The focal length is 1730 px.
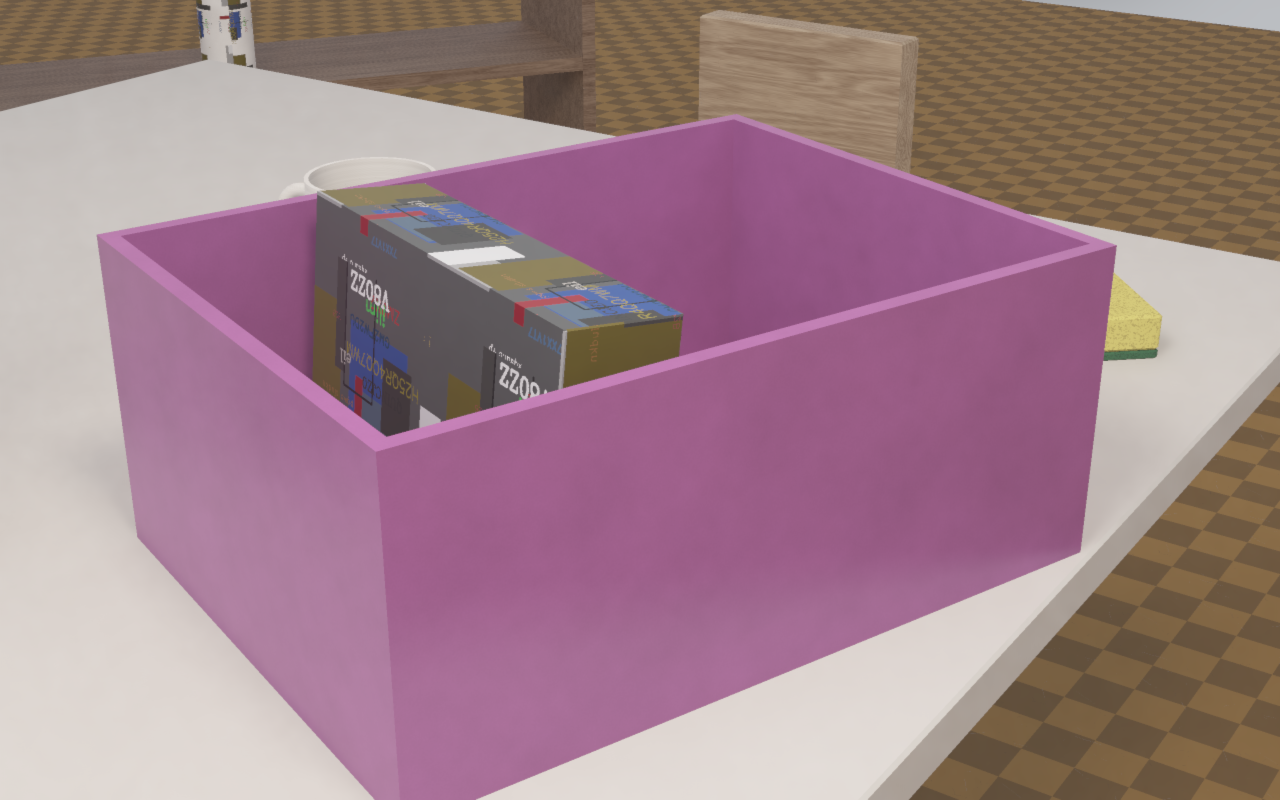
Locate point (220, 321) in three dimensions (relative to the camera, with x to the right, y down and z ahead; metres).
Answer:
(-0.181, -0.034, 0.749)

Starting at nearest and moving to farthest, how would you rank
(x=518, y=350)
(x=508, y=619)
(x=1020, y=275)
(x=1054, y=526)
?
(x=508, y=619)
(x=518, y=350)
(x=1020, y=275)
(x=1054, y=526)

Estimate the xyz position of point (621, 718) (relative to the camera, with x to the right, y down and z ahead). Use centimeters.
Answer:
(-0.8, 13.8, 75.3)

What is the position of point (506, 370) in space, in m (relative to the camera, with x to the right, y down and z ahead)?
(-0.058, -0.013, 0.756)

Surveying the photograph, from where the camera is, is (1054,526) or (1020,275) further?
(1054,526)

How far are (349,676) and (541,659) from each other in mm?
79

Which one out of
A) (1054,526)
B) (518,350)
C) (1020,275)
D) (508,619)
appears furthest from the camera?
(1054,526)

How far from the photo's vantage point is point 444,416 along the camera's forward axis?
0.808 meters

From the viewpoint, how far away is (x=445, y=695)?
690mm

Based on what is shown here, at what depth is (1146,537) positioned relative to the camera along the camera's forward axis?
229.3 cm

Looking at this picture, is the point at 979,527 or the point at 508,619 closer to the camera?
the point at 508,619

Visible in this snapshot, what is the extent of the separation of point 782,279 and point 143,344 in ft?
1.292

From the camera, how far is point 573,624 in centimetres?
71.7

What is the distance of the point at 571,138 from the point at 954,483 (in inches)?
34.88

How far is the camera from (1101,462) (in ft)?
3.306

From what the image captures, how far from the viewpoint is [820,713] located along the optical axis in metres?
0.776

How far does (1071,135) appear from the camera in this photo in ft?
13.415

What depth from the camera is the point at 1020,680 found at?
1.983m

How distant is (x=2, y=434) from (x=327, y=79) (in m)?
1.232

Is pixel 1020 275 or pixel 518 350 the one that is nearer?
pixel 518 350

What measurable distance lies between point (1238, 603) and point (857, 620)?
146.8 cm

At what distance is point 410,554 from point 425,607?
0.025 m

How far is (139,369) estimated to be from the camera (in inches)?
33.45
